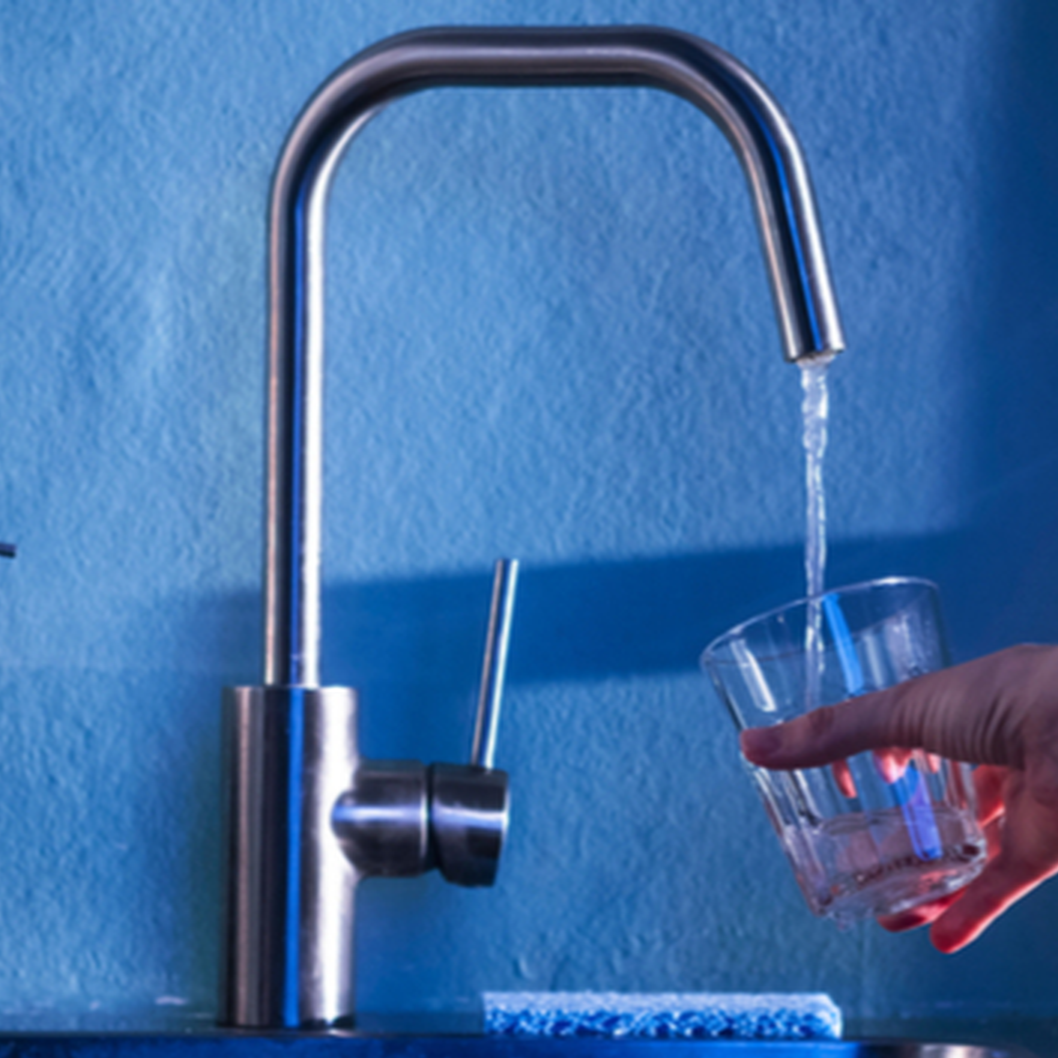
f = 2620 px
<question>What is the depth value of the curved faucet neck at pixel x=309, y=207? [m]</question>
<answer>0.921 m</answer>
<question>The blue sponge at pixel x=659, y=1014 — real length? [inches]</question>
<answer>4.8 in</answer>
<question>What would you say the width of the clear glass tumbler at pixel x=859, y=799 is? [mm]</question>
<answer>69 mm</answer>
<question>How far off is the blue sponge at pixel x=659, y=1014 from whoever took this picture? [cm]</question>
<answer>90.2 cm</answer>
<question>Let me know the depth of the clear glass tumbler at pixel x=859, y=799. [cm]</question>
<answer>81.5 cm</answer>
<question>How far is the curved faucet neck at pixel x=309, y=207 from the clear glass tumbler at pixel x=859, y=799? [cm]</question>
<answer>28.8 cm</answer>
